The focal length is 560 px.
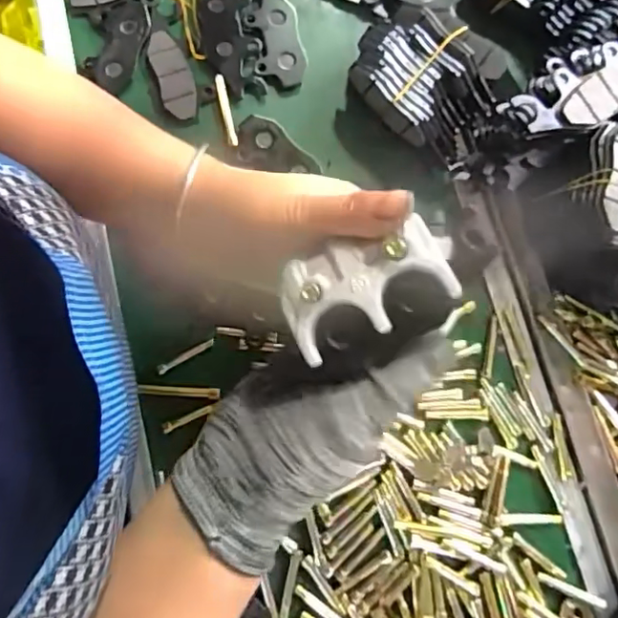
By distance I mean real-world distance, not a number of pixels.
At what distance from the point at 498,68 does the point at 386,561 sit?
33.7 centimetres

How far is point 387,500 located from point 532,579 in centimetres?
10.3

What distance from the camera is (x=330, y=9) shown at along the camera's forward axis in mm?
400

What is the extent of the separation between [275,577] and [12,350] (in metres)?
0.271

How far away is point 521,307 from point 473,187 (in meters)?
0.090

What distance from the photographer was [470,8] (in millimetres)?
413

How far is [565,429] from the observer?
421 mm

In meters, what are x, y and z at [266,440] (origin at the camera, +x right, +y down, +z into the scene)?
(-0.021, 0.053, 0.265)

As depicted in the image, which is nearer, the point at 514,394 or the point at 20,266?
the point at 20,266

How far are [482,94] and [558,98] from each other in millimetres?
54

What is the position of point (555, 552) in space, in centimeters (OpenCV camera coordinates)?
(15.6, 14.7, 42.6)

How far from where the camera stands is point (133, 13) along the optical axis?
37.9cm

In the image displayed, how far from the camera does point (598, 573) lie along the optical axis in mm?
425

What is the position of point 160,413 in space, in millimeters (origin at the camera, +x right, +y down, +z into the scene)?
(-101, 63, 392)

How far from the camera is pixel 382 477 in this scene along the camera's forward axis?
1.346 ft

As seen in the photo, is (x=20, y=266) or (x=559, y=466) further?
(x=559, y=466)

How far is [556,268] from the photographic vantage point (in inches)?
16.02

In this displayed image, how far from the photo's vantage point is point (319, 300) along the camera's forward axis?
24.6 cm

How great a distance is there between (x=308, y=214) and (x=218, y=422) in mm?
113

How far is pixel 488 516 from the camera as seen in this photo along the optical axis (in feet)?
1.374
